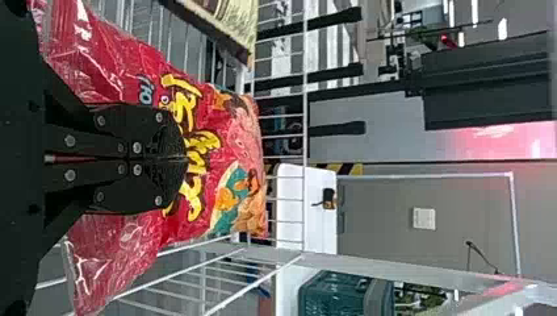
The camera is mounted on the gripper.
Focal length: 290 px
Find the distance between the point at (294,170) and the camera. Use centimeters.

87.2 cm

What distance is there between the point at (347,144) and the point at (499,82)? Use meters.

0.990 m

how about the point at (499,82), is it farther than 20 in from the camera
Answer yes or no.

yes

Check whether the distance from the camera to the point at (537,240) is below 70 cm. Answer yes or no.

no

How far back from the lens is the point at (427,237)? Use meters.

1.650 m

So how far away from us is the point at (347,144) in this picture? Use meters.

1.968 m

